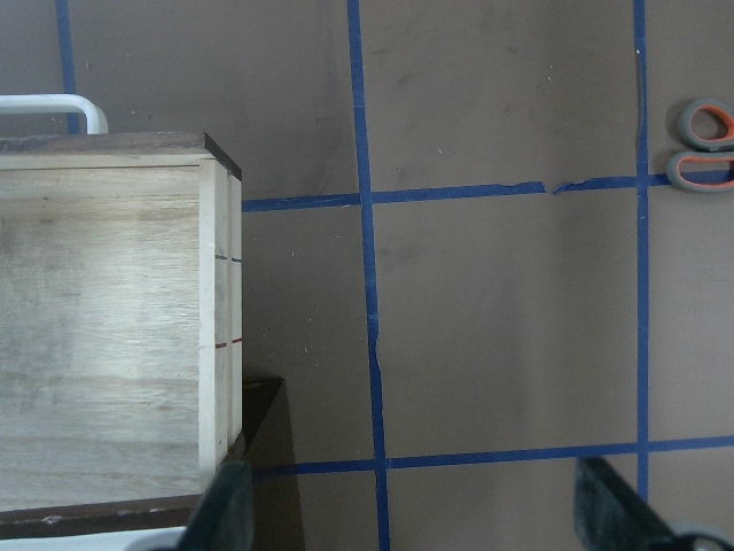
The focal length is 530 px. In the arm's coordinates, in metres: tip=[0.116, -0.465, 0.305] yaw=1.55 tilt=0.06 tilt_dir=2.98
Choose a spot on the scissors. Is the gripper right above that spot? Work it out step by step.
Scissors: at (712, 149)
Spot straight below the gripper: (383, 327)
Error right in the image ≈ 0.279 m
Error up in the image ≈ 0.145 m
Image right, in the arm's axes = (cos(yaw), sin(yaw)) = (cos(1.55), sin(1.55)) = (0.021, 1.000)
Image up, in the arm's axes = (-sin(yaw), cos(yaw)) = (-1.000, 0.021)
Move = error right × image right + error up × image up = 0.279 × (0.021, 1.000) + 0.145 × (-1.000, 0.021) = (-0.139, 0.282) m
Goal = tip + move = (0.116, -0.465) + (-0.139, 0.282) = (-0.023, -0.183) m
Distance to move = √((-0.139)² + 0.282²) = 0.314 m
Lined up (within 0.02 m)? 0.314 ≥ 0.02, so no
